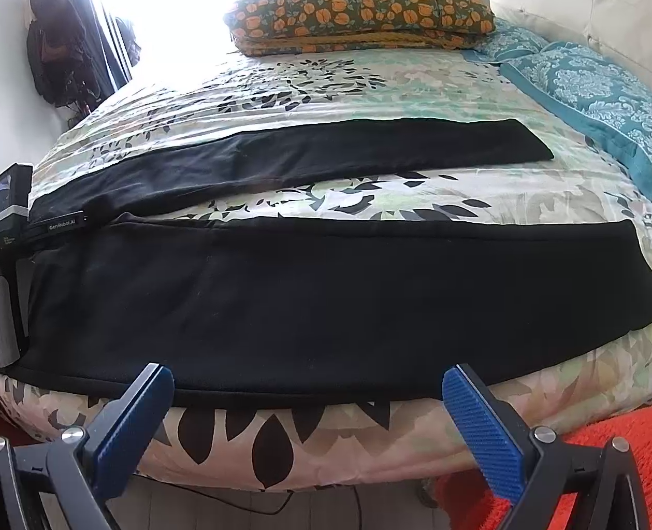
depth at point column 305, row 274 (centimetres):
25.6
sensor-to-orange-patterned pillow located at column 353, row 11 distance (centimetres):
80.0
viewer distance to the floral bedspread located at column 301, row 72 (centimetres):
76.1
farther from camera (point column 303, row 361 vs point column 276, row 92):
point column 276, row 92
